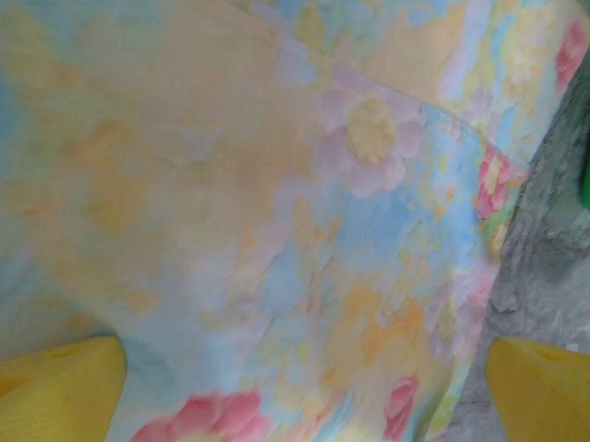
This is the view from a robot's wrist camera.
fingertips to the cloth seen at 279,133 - 7 centimeters
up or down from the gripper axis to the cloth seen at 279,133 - up
